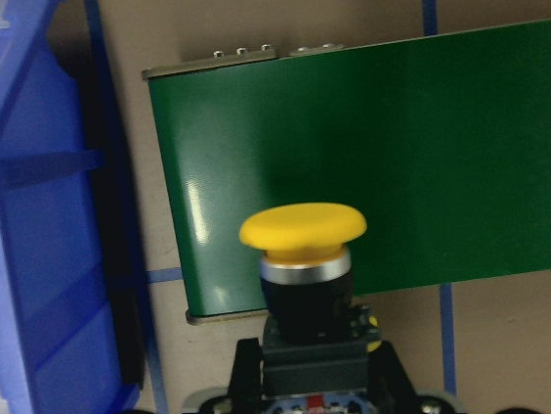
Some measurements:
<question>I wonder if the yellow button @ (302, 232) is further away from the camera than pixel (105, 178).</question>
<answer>No</answer>
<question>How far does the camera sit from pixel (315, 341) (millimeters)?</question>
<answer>Roughly 143mm</answer>
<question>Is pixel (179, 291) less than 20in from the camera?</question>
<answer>Yes</answer>
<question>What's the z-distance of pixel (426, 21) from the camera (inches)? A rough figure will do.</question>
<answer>Roughly 13in</answer>
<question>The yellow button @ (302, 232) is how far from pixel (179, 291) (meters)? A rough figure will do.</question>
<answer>Roughly 0.24m</answer>
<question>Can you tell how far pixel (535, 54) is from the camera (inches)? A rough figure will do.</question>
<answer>Roughly 10in</answer>
